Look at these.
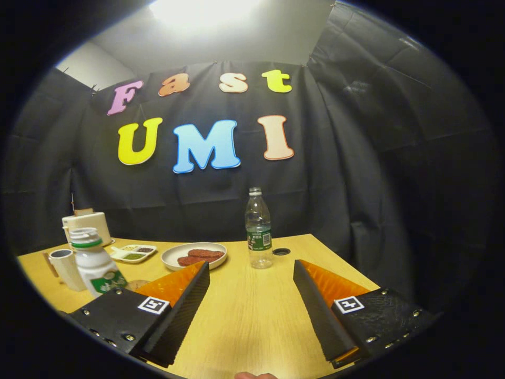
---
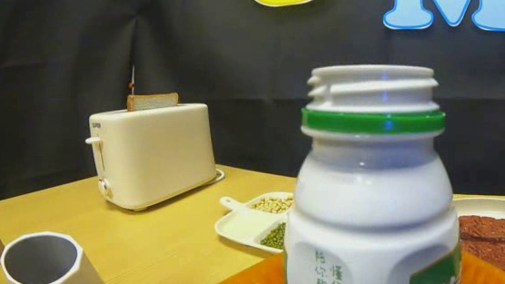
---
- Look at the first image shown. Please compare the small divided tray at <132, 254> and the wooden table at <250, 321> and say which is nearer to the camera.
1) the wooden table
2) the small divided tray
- 1
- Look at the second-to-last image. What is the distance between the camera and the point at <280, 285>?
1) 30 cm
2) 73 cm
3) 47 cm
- 1
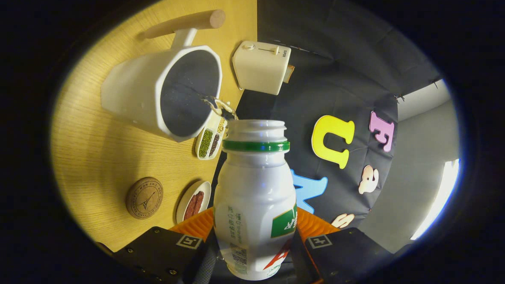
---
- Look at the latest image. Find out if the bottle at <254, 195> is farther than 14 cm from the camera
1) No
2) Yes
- 1
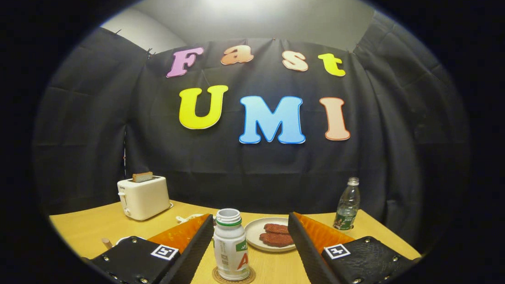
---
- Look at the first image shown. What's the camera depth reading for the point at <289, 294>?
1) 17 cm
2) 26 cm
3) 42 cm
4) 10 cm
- 2
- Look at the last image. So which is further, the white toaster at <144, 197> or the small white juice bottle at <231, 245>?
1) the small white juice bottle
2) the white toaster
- 2
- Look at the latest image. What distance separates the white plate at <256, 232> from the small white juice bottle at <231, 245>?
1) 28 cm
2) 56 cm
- 1
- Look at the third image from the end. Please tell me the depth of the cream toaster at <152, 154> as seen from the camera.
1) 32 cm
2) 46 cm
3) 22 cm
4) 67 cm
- 2
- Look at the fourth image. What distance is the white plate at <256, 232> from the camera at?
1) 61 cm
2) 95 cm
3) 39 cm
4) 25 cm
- 3
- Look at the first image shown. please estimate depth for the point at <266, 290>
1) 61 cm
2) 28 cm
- 2
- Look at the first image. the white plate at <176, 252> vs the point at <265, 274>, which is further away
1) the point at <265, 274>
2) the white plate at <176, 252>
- 2
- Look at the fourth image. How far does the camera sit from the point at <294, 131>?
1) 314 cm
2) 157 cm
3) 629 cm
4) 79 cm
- 4
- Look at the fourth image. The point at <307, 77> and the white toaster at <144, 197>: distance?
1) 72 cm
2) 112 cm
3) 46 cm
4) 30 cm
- 2
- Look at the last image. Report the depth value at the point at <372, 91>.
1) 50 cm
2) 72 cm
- 2
